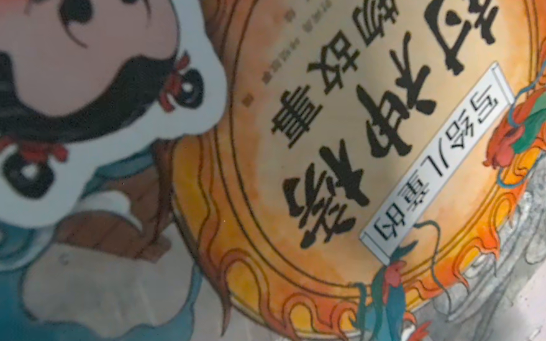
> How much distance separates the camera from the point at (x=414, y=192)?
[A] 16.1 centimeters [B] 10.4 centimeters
B
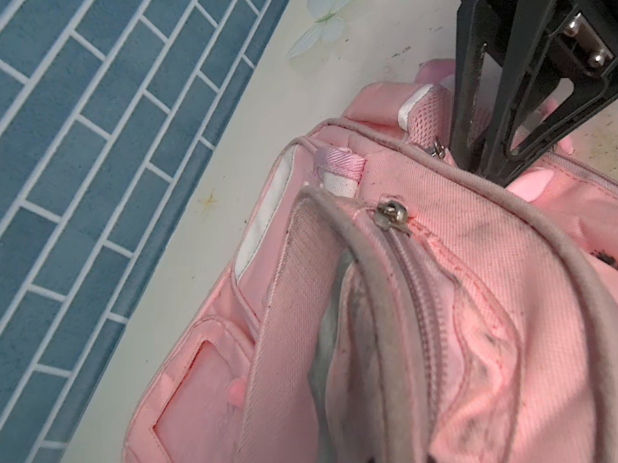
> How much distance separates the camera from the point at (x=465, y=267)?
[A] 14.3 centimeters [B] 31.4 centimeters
A
